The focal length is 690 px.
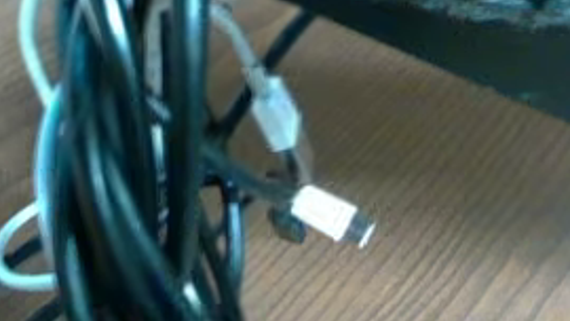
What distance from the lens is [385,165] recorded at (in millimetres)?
334

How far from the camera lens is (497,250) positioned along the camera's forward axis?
318 mm

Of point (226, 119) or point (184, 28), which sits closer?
point (184, 28)

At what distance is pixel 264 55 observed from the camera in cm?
36.2

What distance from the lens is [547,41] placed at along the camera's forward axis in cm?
7.4

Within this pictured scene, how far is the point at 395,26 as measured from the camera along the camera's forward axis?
80 millimetres

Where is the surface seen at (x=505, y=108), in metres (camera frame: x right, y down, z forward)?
(0.106, -0.026, 0.370)

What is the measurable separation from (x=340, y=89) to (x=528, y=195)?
97 millimetres

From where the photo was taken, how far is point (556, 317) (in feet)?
0.999

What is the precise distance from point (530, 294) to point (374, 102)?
111 millimetres

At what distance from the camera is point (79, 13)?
3.39 inches

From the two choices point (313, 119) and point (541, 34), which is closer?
point (541, 34)

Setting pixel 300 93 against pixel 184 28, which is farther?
pixel 300 93

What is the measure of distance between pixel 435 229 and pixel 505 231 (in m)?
0.031

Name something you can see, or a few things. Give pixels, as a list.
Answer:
- white plug [332, 212]
- cables [131, 186]

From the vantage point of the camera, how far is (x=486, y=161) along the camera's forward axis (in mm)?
347

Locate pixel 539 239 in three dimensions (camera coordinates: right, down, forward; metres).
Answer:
(0.106, 0.034, 0.326)

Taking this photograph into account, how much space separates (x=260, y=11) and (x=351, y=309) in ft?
0.572
